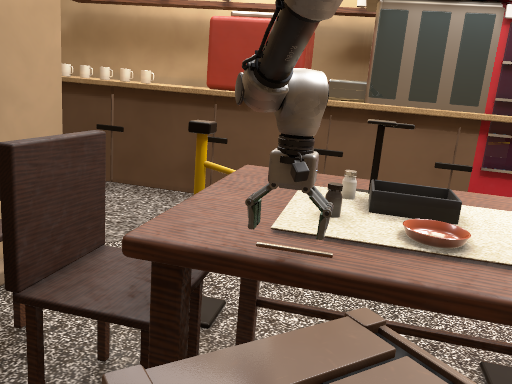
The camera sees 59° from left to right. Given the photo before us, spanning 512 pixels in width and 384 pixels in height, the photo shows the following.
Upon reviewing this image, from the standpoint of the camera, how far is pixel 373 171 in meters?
1.367

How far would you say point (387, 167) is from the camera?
387.0cm

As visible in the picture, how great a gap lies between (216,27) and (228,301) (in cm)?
269.0

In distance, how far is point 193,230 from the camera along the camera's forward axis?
94.2 cm

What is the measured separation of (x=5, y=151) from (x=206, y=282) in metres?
1.479

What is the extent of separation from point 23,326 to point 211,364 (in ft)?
6.097

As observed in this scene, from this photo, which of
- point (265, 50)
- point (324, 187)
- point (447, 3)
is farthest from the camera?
point (447, 3)

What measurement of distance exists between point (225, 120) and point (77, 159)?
2774 mm

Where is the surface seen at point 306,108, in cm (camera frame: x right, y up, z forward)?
(8.2, 13.6, 73.1)

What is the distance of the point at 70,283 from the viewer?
133.3 centimetres

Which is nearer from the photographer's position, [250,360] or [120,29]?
[250,360]

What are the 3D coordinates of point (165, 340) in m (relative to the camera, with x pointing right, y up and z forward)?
(-0.194, -0.318, 0.960)

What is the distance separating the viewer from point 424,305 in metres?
0.767

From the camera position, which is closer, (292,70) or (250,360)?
(250,360)

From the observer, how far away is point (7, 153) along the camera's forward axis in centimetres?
115.4

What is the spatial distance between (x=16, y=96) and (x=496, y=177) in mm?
3504

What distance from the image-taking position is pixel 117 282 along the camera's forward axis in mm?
1365

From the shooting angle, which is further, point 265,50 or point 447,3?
point 447,3

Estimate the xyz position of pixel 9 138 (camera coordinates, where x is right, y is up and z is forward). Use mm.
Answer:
(-1242, 270, 2261)

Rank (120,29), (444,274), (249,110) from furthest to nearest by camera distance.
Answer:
(120,29) → (249,110) → (444,274)

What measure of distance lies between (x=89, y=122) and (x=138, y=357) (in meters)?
3.245

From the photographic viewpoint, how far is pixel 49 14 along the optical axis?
95.25 inches

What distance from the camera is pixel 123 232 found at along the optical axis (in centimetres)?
312.1
